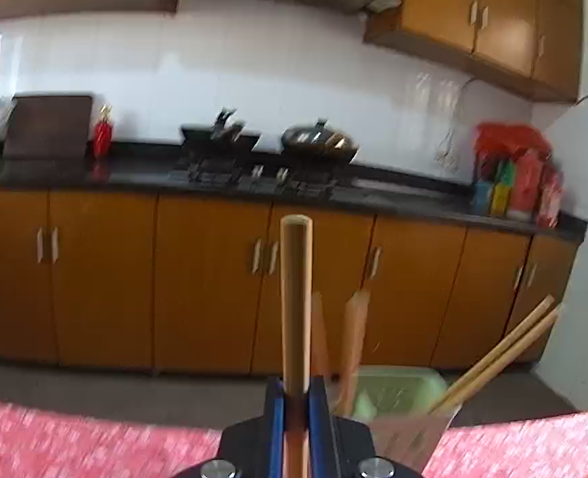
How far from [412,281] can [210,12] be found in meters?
1.448

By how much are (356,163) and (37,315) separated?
153.4cm

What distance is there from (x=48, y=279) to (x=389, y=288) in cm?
124.6

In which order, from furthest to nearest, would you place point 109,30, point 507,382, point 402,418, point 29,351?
point 507,382 → point 109,30 → point 29,351 → point 402,418

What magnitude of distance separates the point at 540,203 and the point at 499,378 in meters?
0.895

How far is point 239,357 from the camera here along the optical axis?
1496mm

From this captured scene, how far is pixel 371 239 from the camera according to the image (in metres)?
1.472

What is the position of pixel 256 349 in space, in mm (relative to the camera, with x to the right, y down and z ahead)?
(-139, 405, 1501)

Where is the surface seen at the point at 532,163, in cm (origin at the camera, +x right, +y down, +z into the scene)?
(114.1, -39.3, 174.9)

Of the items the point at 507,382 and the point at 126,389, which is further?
the point at 507,382

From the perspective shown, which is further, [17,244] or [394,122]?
[394,122]

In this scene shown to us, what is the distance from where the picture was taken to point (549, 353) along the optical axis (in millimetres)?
1815

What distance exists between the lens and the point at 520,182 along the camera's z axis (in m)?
1.800

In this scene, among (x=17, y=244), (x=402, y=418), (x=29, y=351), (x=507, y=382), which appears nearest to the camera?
(x=402, y=418)

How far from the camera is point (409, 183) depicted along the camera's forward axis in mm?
2039

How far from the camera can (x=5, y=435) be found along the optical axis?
33.4 centimetres

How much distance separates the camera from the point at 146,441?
39.1cm

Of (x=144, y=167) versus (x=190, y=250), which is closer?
(x=190, y=250)

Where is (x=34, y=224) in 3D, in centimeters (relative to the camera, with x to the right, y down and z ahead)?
(-86.3, -7.2, 119.5)

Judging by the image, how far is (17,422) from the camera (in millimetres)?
359

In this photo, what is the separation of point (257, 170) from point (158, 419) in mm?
956

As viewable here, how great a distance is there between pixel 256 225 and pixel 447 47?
44.52 inches

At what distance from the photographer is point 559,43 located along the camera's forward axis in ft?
5.360
